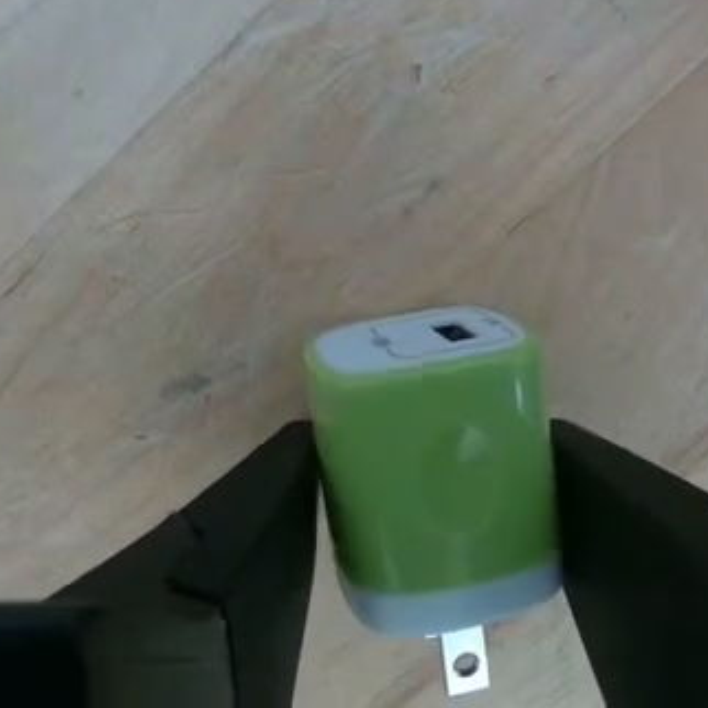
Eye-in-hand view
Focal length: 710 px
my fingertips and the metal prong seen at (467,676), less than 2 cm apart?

no

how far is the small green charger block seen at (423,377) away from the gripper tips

Close to 1.2 in.

